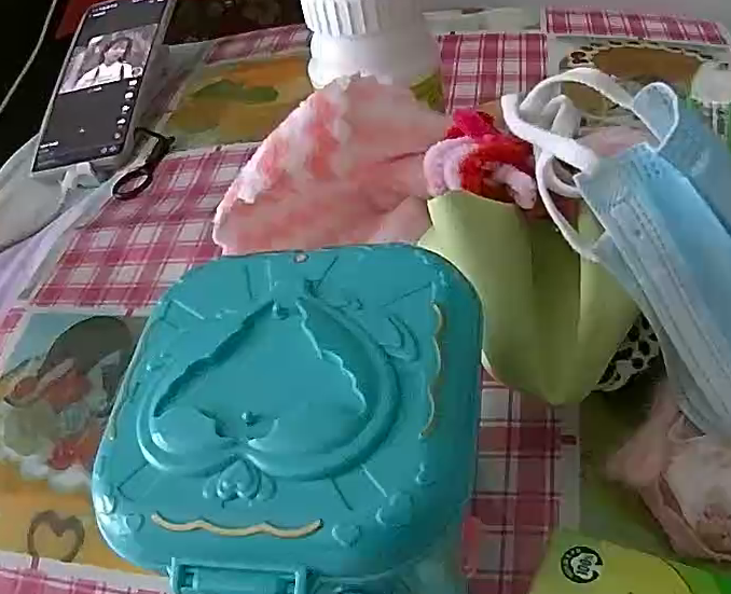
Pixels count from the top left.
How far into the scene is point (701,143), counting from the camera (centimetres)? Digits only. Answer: 14.8
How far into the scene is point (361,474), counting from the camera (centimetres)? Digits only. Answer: 11.1
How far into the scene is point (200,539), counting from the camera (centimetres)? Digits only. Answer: 11.1
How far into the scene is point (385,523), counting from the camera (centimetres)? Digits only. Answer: 10.5
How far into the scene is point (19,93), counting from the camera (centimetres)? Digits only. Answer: 54.0
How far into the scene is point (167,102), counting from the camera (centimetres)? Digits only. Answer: 42.7
